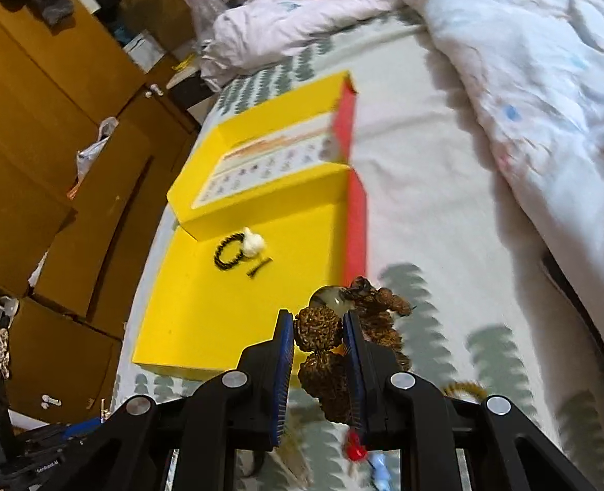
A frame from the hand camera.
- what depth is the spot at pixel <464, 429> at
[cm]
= 6.3
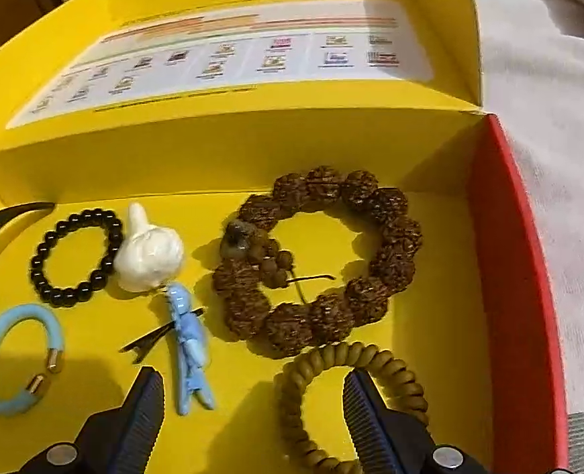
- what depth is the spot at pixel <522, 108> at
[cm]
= 23.8
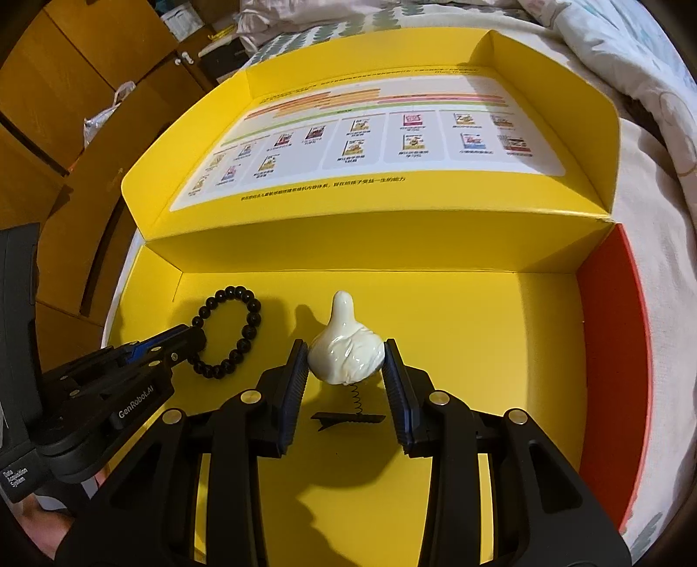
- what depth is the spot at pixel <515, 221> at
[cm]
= 10.4
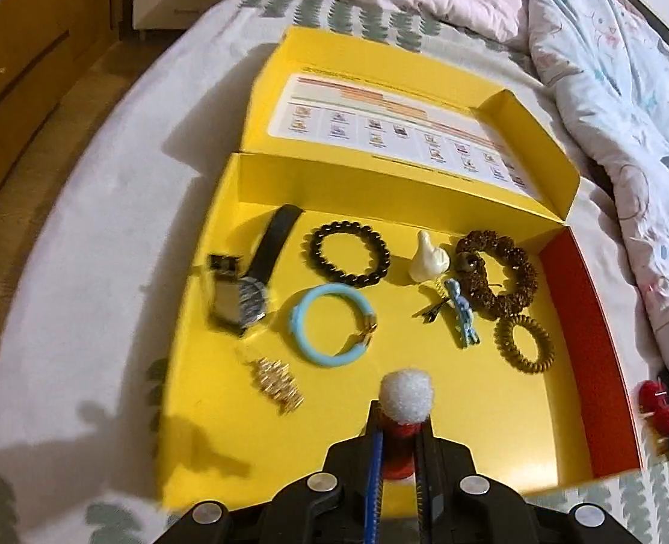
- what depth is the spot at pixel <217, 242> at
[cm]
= 26.5
